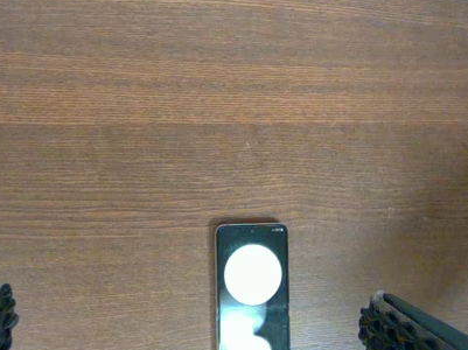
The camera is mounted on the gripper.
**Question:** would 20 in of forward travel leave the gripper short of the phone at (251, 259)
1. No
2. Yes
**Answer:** 1. No

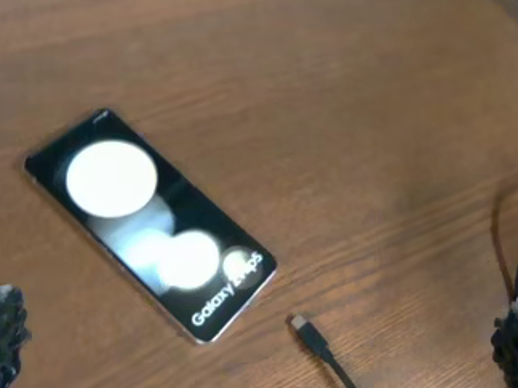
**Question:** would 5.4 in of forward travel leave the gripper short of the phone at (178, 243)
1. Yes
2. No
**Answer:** 1. Yes

